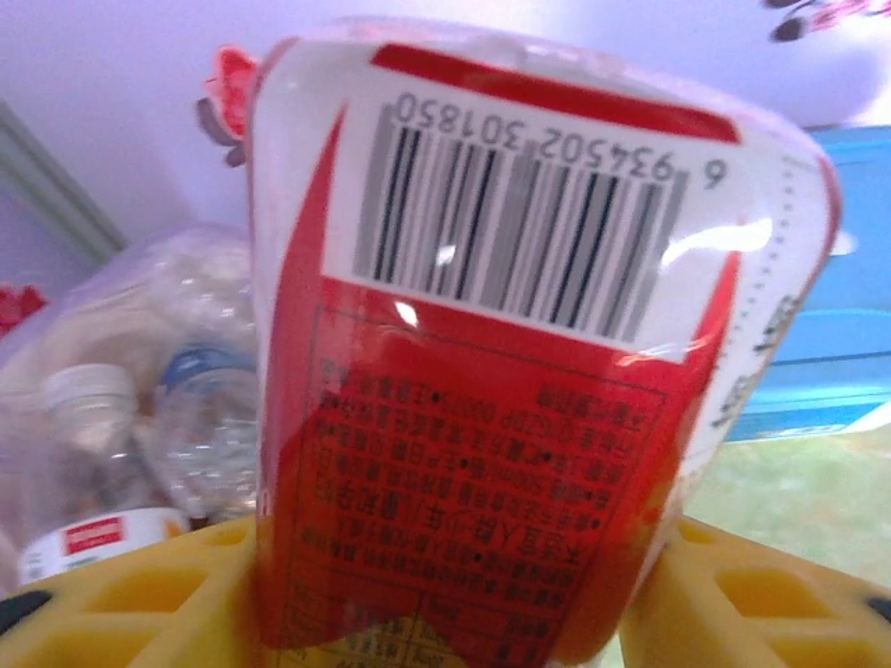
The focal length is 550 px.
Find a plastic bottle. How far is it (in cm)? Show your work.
Position in the image: (529, 391)
Edge pixels: (258, 333), (765, 362)
Size in pixels = √((765 - 258)² + (362 - 333)²) = 508 px
Physical size ≈ 5.7 cm
Distance = focal length · physical size / size in pixels = 550 · 5.7 / 508 = 6.2 cm
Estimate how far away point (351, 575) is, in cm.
6.8
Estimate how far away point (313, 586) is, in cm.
7.0
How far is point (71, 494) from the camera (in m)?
0.307
